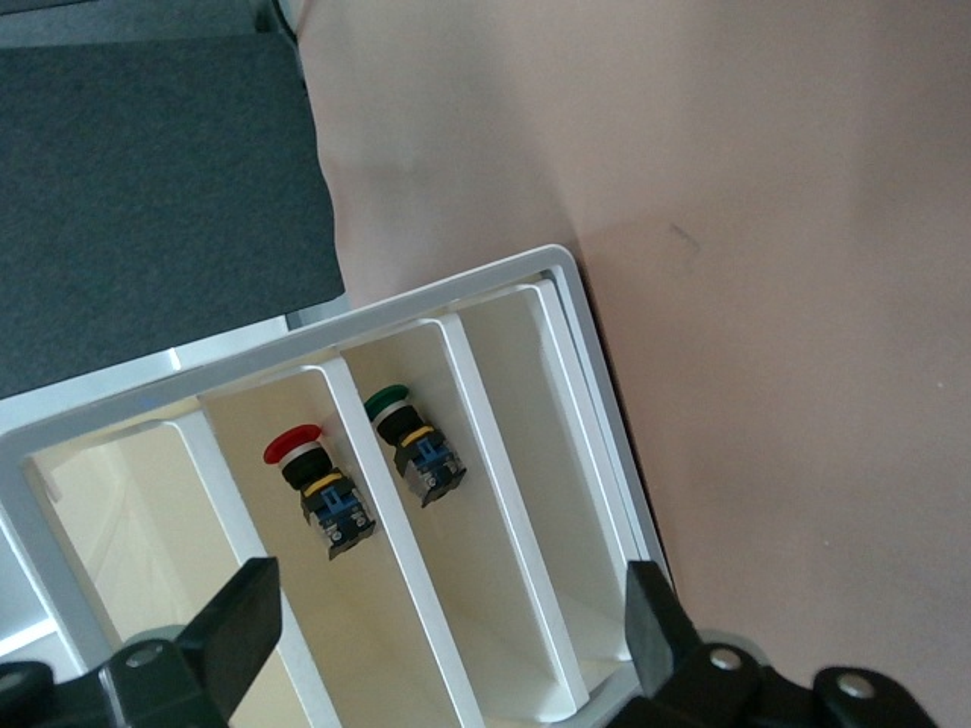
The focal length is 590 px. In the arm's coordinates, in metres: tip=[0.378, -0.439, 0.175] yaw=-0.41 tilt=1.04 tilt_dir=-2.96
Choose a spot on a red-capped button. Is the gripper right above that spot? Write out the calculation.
Red-capped button: at (314, 480)
Going straight down, the gripper lands at: (809, 374)
Gap right in the picture ~ -0.180 m
Gap up in the picture ~ -0.103 m
Picture right, in the arm's axes = (cos(yaw), sin(yaw)) = (cos(-0.41), sin(-0.41)) = (0.917, -0.399)
Picture up, in the arm's axes = (-sin(yaw), cos(yaw)) = (0.399, 0.917)
Move = gap right * picture right + gap up * picture up = -0.180 * (0.917, -0.399) + (-0.103) * (0.399, 0.917) = (-0.206, -0.023) m
Goal = tip + move = (0.378, -0.439) + (-0.206, -0.023) = (0.172, -0.462) m
Length of the move = sqrt((-0.206)**2 + (-0.023)**2) = 0.207 m
Lined up (within 0.02 m)? 0.207 >= 0.02, so no
